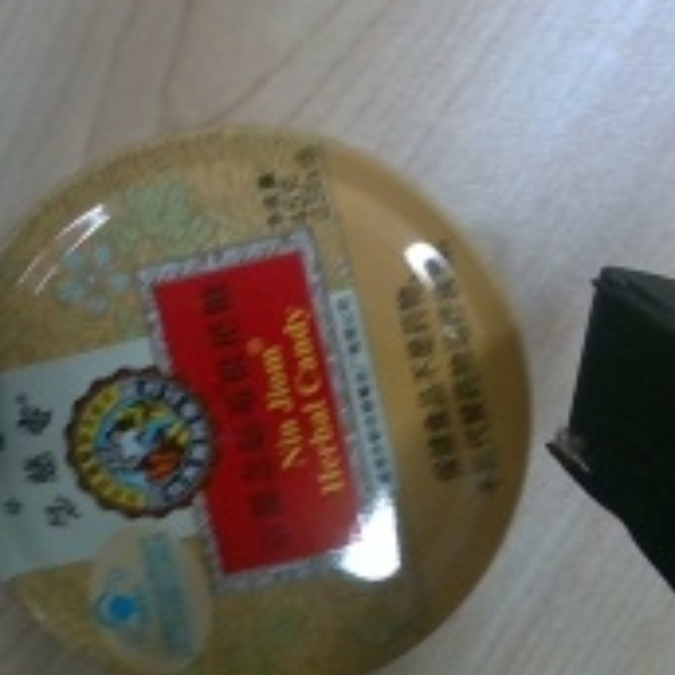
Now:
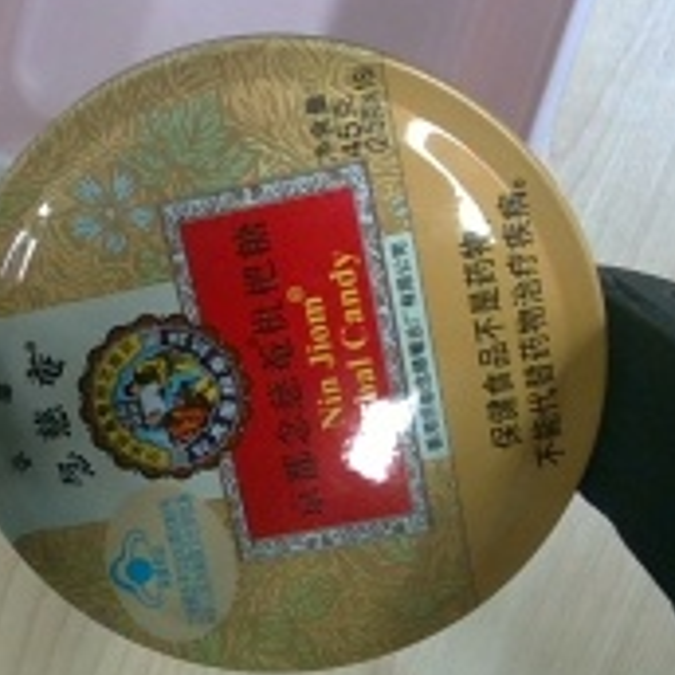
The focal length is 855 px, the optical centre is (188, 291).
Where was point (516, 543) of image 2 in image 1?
on the gripper
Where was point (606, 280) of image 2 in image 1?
on the gripper
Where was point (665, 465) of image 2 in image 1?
on the gripper
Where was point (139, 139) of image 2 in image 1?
moved
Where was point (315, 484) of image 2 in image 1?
moved
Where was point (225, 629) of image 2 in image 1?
moved
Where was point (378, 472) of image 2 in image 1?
moved
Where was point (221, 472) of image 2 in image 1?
moved
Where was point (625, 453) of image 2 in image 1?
on the gripper
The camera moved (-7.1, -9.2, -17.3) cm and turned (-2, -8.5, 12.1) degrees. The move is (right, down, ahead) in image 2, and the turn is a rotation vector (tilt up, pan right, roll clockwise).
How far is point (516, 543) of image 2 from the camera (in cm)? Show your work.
In image 1: it moves with the camera, so can't triangulate
Depth ≈ 9.2 cm
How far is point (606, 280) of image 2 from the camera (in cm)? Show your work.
In image 1: it moves with the camera, so can't triangulate
Depth ≈ 9.2 cm
